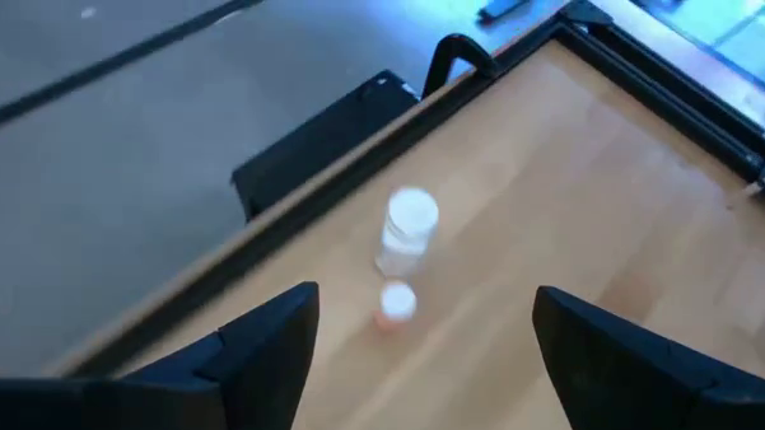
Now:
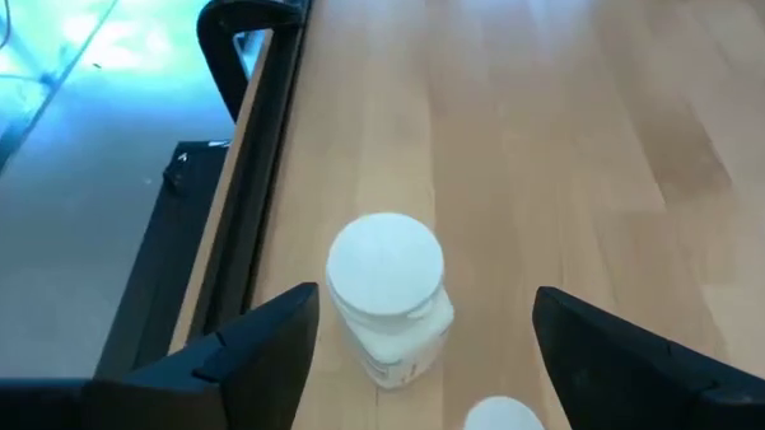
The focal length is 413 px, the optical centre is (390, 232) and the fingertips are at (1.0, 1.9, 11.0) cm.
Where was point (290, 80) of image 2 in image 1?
[464, 101]
